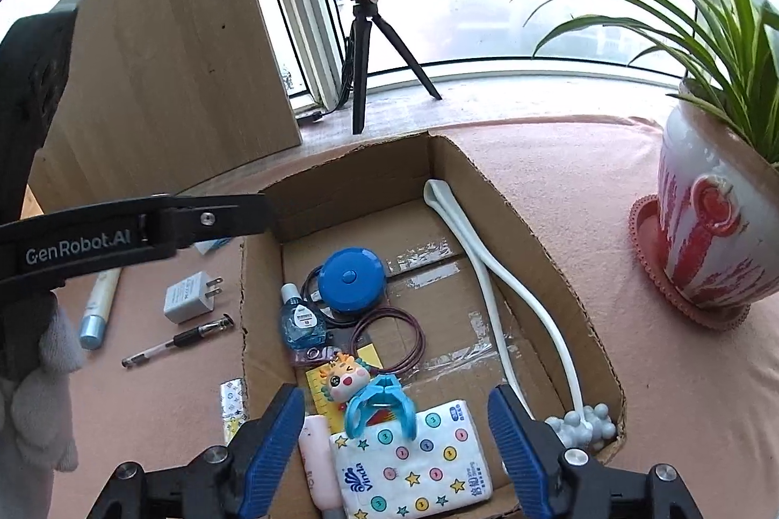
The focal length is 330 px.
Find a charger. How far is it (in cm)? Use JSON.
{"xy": [189, 298], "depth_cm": 24.0}
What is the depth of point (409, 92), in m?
0.43
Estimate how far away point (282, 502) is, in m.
0.12
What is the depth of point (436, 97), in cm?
40.2
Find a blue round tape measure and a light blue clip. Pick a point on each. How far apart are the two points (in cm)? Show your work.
Blue round tape measure: at (352, 280), depth ~ 22.0 cm
Light blue clip: at (380, 406), depth ~ 15.7 cm
Difference in the image plane ~ 7.0 cm
Depth difference = 22.0 - 15.7 = 6.3 cm
Distance = sqrt(difference in the image plane**2 + depth difference**2) = sqrt(7.0**2 + 6.3**2) = 9.4 cm
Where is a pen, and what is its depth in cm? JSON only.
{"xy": [179, 341], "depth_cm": 23.8}
